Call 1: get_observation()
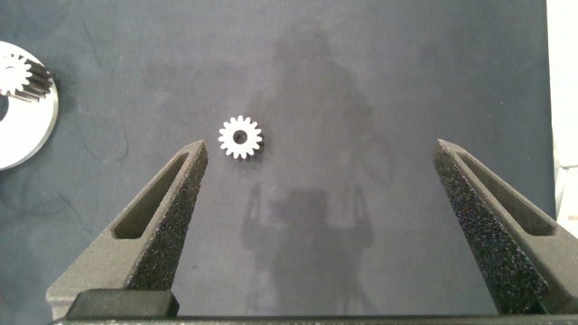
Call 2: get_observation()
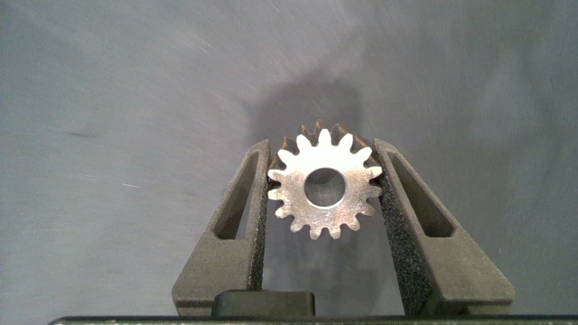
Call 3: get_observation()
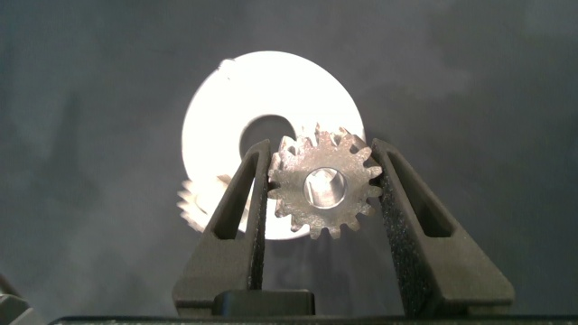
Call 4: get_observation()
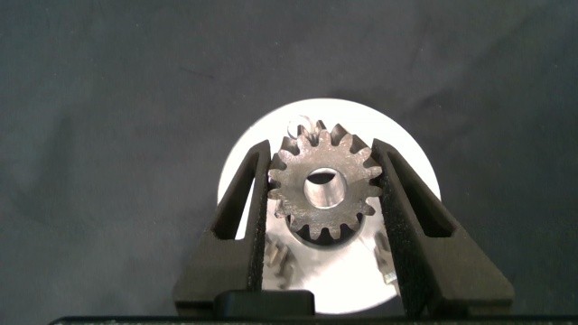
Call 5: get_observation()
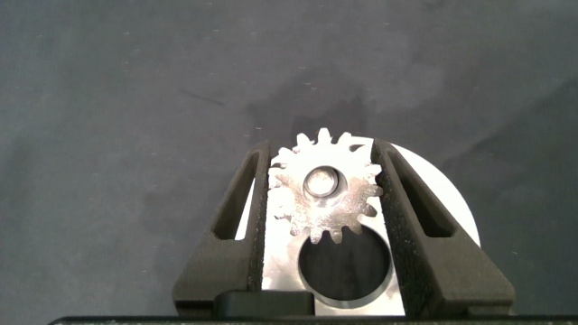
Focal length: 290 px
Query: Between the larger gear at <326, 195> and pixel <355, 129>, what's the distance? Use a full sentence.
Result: The straight-line distance between the larger gear at <326, 195> and pixel <355, 129> is 2.2 inches.
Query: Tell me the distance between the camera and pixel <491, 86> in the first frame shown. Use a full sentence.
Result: The distance between the lens and pixel <491, 86> in the first frame shown is 12.5 inches.
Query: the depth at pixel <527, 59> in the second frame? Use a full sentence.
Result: Pixel <527, 59> in the second frame appears at a camera distance of 5.6 inches.
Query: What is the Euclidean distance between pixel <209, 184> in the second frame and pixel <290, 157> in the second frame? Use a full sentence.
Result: distance from pixel <209, 184> in the second frame to pixel <290, 157> in the second frame is roughly 3.0 inches
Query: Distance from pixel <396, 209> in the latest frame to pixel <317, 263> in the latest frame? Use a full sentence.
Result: The distance separating pixel <317, 263> in the latest frame and pixel <396, 209> in the latest frame is roughly 3.4 inches.
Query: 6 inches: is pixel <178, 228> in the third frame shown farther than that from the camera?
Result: Yes.
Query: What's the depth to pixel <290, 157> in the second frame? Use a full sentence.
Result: The camera is separated from pixel <290, 157> in the second frame by 4.0 inches.
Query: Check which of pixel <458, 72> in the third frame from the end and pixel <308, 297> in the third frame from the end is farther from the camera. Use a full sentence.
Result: Comparing pixel <308, 297> in the third frame from the end and pixel <458, 72> in the third frame from the end, the more distant object is pixel <458, 72> in the third frame from the end.
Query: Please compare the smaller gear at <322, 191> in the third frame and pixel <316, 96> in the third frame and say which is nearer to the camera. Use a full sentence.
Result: When the smaller gear at <322, 191> in the third frame and pixel <316, 96> in the third frame are compared by distance to the camera, the closer is the smaller gear at <322, 191> in the third frame.
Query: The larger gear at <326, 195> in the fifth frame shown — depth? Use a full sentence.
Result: The larger gear at <326, 195> in the fifth frame shown sits 4.4 inches from the camera.
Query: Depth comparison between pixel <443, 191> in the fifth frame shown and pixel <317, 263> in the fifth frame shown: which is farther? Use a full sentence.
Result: Of pixel <443, 191> in the fifth frame shown and pixel <317, 263> in the fifth frame shown, the more distant from the viewpoint is pixel <317, 263> in the fifth frame shown.
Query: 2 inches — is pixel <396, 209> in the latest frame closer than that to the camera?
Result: No.
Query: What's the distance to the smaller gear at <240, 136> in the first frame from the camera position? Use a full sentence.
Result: The camera is separated from the smaller gear at <240, 136> in the first frame by 11.8 inches.
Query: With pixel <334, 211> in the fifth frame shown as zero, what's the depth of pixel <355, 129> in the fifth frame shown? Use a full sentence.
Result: Seen from the camera, pixel <355, 129> in the fifth frame shown lies further off than pixel <334, 211> in the fifth frame shown by about 1.8 inches.
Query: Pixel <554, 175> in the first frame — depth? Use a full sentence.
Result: Relative to the camera, pixel <554, 175> in the first frame sits at a depth of 12.3 inches.
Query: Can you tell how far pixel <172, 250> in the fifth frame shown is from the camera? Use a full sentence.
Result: Pixel <172, 250> in the fifth frame shown appears at a camera distance of 6.9 inches.
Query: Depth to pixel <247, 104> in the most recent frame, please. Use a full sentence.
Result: Pixel <247, 104> in the most recent frame is at a depth of 6.2 inches.
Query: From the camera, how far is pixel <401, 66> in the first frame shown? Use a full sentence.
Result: Pixel <401, 66> in the first frame shown has a depth from the camera of 12.6 inches.
